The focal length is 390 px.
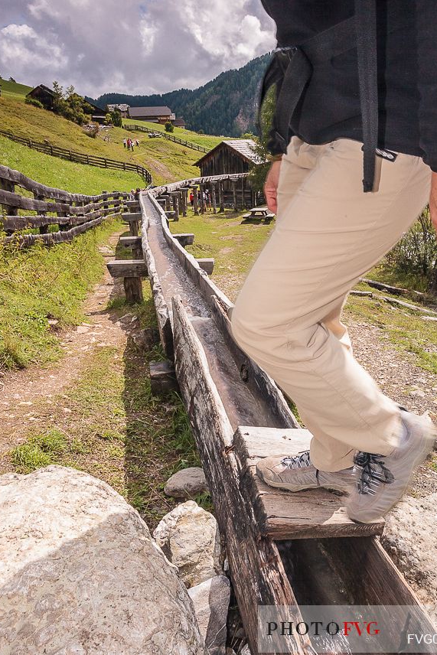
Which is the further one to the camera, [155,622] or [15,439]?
[15,439]

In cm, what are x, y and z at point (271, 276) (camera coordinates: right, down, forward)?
(17, -17, 125)

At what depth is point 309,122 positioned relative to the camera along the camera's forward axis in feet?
3.95

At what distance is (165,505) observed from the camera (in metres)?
2.65

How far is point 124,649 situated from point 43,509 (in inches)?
25.9

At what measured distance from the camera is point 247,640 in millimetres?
1784

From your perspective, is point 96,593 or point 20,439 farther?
point 20,439

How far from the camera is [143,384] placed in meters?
4.09

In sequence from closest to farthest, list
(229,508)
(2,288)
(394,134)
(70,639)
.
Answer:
(394,134), (70,639), (229,508), (2,288)

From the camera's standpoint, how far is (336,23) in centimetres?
108

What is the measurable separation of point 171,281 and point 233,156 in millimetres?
28749

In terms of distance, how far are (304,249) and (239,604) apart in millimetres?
1610

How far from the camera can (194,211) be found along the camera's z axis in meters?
29.5

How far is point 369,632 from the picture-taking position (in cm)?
165

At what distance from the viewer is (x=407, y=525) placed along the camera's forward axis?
2543mm

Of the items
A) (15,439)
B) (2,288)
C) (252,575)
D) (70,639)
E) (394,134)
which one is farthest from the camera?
(2,288)

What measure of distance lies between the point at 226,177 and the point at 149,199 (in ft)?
38.1

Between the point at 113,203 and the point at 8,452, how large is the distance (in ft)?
58.6

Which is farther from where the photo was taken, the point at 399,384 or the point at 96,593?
the point at 399,384

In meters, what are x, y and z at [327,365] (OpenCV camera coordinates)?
(0.37, 0.13, 1.34)

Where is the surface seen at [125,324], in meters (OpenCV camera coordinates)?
(-1.36, -0.05, 5.77)

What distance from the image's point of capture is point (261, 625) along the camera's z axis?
1486mm

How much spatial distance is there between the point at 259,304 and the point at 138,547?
109 cm
